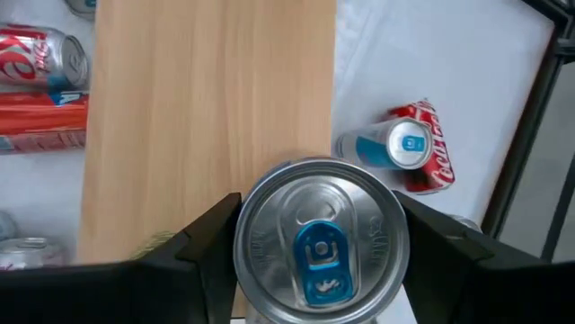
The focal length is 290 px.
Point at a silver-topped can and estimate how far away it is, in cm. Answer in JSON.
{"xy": [390, 145], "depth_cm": 28.6}
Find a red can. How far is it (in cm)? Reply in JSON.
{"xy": [42, 117], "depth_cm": 28.9}
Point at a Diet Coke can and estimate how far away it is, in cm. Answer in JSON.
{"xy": [30, 252], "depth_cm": 29.2}
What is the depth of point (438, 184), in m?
0.371
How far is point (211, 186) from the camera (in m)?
0.239
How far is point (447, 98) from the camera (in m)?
0.452
